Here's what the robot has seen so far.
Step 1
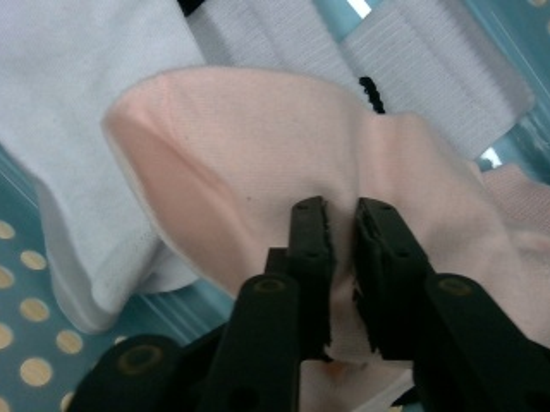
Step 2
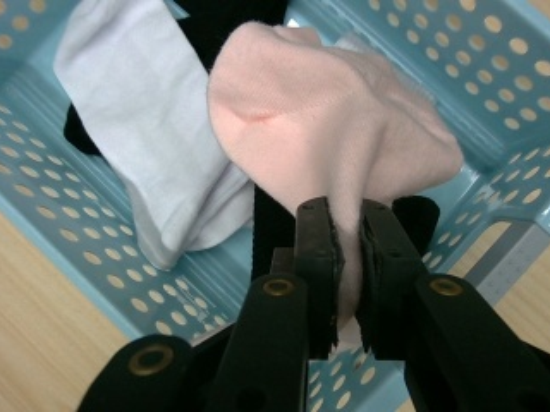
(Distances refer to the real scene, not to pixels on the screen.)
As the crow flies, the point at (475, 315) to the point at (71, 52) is 10.7 inches.
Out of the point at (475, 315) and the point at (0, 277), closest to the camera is the point at (475, 315).
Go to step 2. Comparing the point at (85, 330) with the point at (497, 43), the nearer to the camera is the point at (497, 43).
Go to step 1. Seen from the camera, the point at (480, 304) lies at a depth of 2.5 inches.
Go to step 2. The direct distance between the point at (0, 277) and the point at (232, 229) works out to 6.2 inches.
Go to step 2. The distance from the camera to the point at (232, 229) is 8.7 inches.
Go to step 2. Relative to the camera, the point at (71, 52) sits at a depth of 9.7 inches.
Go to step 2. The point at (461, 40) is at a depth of 7.1 inches.
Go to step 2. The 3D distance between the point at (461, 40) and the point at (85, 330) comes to 10.9 inches.
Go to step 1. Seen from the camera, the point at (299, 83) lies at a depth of 4.0 inches.
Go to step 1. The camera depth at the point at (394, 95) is 5.6 inches.
